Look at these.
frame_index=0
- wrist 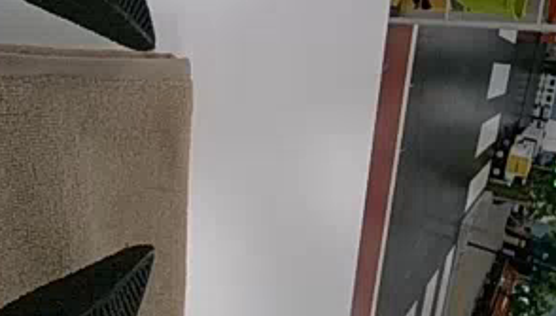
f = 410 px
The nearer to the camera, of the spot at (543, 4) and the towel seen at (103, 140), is the towel seen at (103, 140).
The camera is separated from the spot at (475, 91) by 5.2m.
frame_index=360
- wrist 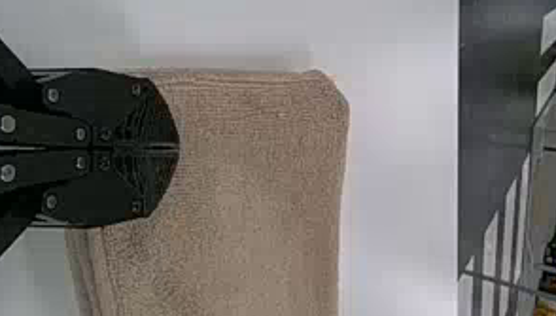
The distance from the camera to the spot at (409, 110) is 0.4m.
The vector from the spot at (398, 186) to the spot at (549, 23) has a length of 6.8m.
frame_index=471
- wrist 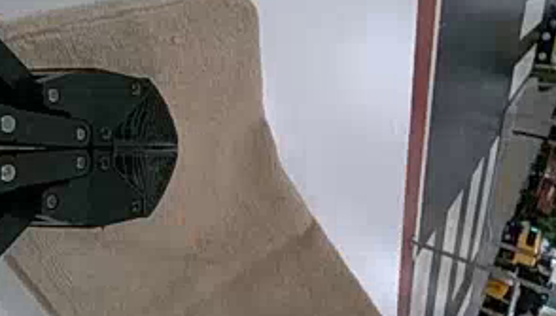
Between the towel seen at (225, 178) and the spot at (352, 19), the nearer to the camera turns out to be the towel seen at (225, 178).
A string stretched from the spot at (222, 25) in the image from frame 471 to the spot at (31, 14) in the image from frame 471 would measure 0.1m.
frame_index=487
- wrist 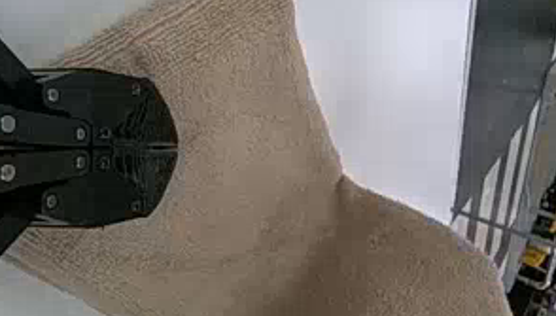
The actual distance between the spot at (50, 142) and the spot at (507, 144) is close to 5.4m.
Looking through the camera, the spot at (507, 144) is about 4.7m away.
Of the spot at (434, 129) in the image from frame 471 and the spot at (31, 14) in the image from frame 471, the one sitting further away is the spot at (434, 129) in the image from frame 471.
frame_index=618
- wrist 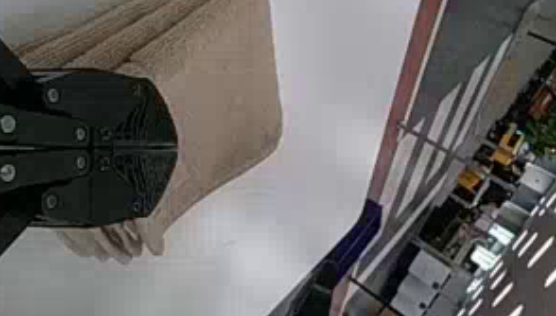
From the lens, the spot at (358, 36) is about 0.5m away.
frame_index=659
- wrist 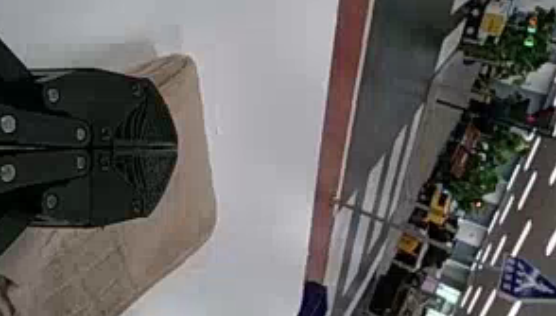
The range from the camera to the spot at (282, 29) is 0.5m.
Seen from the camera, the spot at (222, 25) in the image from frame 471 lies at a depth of 0.3m.
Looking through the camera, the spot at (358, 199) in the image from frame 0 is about 0.6m away.
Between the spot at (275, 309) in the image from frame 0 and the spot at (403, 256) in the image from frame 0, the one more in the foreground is the spot at (275, 309) in the image from frame 0.
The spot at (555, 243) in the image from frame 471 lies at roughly 8.8m from the camera.
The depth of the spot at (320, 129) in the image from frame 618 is 0.6m.
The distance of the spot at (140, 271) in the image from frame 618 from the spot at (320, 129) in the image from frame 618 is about 0.3m.
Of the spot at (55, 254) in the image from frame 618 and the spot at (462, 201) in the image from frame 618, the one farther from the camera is the spot at (462, 201) in the image from frame 618.
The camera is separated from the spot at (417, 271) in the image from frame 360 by 0.5m.
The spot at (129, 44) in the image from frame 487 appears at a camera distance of 0.2m.
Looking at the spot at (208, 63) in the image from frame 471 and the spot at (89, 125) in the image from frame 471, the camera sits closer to the spot at (89, 125) in the image from frame 471.
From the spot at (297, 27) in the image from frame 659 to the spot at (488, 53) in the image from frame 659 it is 8.5m.
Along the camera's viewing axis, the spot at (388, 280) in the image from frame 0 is 3.8m out.
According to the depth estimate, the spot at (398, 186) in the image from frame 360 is 0.4m from the camera.
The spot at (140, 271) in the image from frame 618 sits 0.4m from the camera.
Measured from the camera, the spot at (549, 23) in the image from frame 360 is 5.6m away.
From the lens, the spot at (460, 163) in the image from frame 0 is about 5.3m away.
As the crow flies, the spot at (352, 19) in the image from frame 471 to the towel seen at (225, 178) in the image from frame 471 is 0.2m.
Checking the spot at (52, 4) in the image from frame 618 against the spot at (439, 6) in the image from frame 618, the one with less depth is the spot at (52, 4) in the image from frame 618.
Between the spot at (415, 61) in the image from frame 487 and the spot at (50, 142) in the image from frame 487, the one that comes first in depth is the spot at (50, 142) in the image from frame 487.
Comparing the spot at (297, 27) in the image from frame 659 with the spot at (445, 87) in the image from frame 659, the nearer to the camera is the spot at (297, 27) in the image from frame 659.
